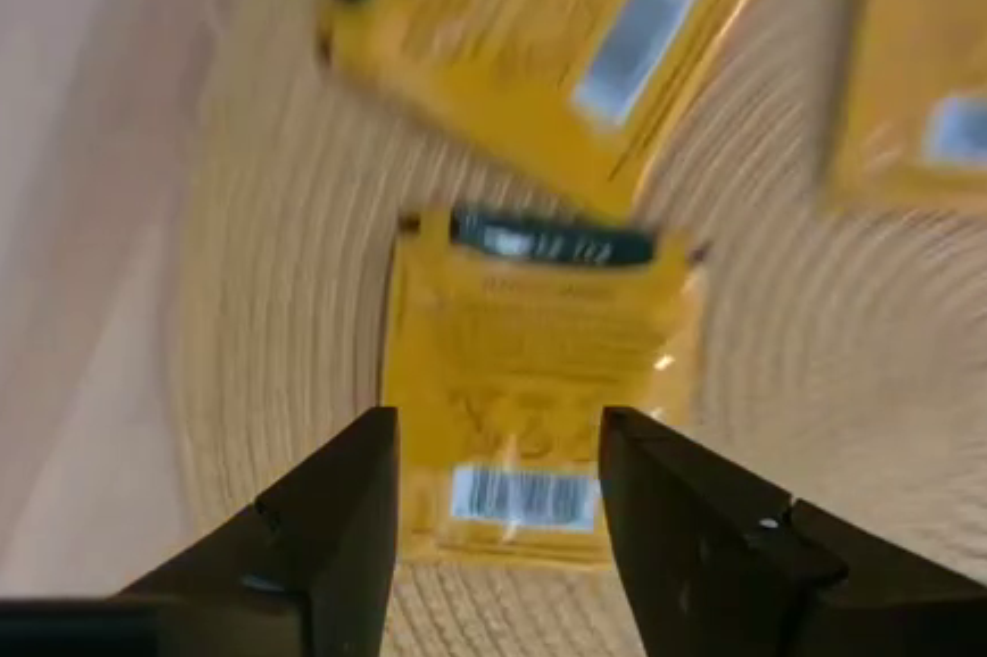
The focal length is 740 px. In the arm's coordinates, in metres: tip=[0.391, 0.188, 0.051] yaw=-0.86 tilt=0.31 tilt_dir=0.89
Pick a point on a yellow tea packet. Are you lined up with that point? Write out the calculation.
Yellow tea packet: pixel (542, 310)
Going straight down, the gripper lands at: (506, 398)
Gap right in the picture ≈ 0.007 m
Gap up in the picture ≈ 0.018 m
Picture right, in the arm's axes = (cos(yaw), sin(yaw)) = (cos(-0.86), sin(-0.86)) = (0.652, -0.758)
Picture up, in the arm's axes = (-sin(yaw), cos(yaw)) = (0.758, 0.652)
Move = gap right * picture right + gap up * picture up = 0.007 * (0.652, -0.758) + 0.018 * (0.758, 0.652) = (0.018, 0.006) m
Target = tip + move = (0.391, 0.188) + (0.018, 0.006) = (0.409, 0.194) m
Length of the move = sqrt(0.018^2 + 0.006^2) = 0.019 m
Lined up (within 0.02 m)? 0.019 < 0.02, so yes
